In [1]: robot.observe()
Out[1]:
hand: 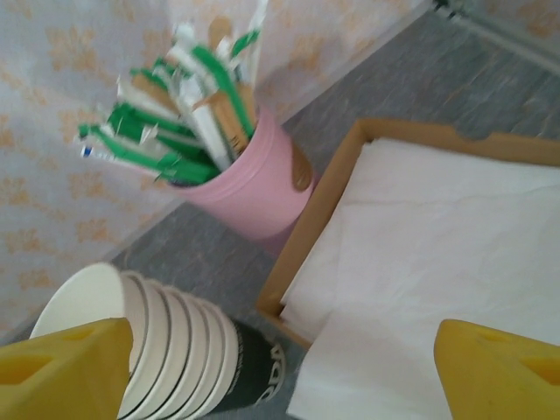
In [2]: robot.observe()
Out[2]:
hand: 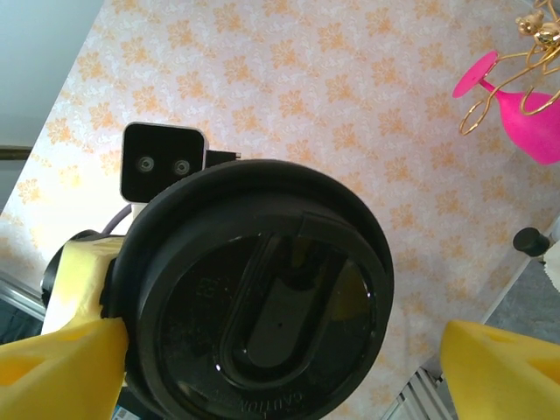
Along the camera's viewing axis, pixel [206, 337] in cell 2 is 4 inches out.
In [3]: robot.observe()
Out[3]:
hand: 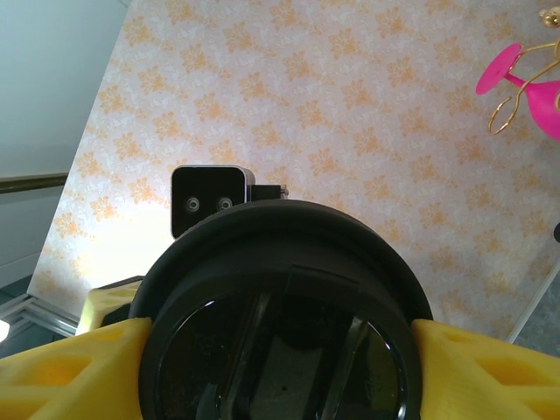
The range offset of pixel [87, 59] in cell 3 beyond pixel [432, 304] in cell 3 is 33 inches.
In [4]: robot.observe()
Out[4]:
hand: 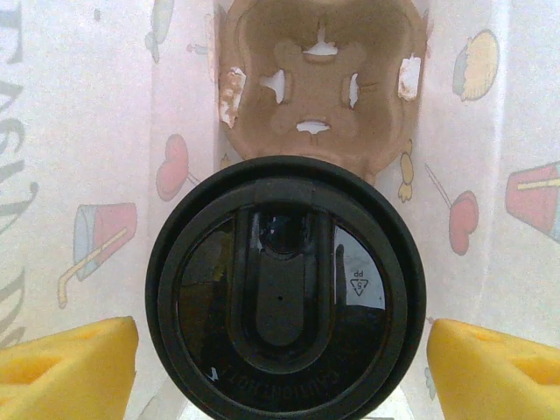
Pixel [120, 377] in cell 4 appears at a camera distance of 3 inches.
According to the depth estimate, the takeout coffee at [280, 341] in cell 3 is 3 inches from the camera.
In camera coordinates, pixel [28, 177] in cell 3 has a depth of 78 inches.
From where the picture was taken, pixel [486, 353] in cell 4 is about 3 inches away.
